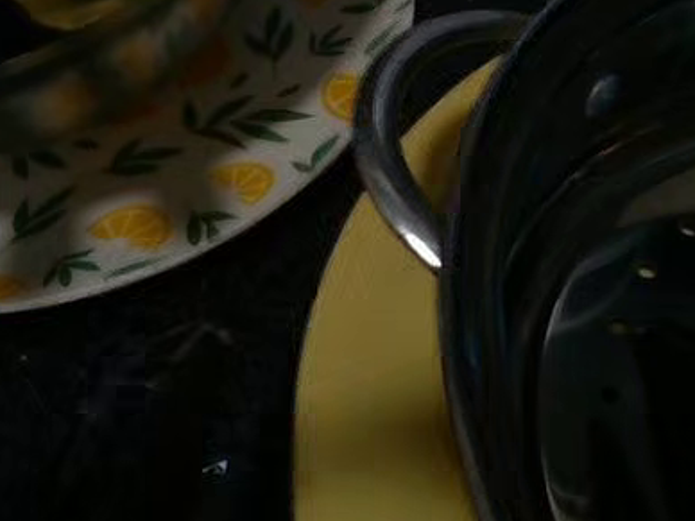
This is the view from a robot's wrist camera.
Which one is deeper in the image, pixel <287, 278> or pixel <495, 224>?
Pixel <287, 278>.
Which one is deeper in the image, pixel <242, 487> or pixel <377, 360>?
Pixel <242, 487>.
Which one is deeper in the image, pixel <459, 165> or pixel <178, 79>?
Pixel <178, 79>.
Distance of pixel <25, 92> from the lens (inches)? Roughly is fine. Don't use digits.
Six inches.
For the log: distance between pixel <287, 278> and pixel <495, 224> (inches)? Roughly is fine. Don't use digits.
Three inches.
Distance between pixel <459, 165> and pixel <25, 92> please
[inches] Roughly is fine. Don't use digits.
Four inches.
